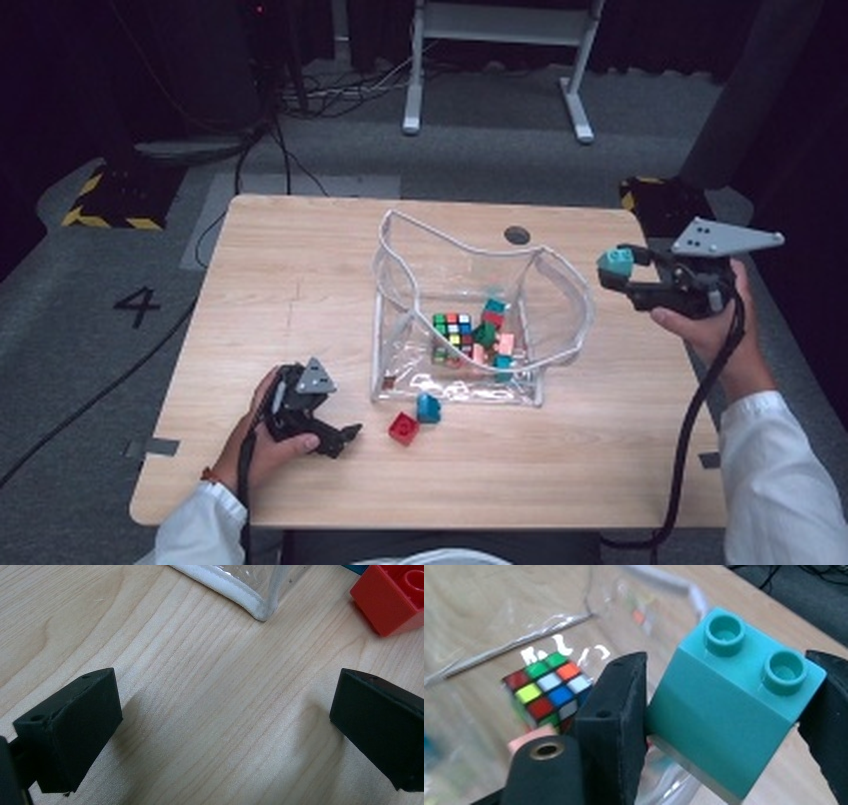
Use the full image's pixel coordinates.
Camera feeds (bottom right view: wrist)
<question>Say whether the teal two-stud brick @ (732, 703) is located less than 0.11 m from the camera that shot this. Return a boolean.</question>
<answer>True</answer>
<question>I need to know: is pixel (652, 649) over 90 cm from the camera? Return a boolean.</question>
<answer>False</answer>
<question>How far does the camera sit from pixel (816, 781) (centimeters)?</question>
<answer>33.6 cm</answer>
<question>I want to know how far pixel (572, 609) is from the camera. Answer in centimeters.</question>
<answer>48.1 cm</answer>
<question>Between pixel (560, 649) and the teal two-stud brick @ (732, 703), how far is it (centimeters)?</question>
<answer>37.8 cm</answer>
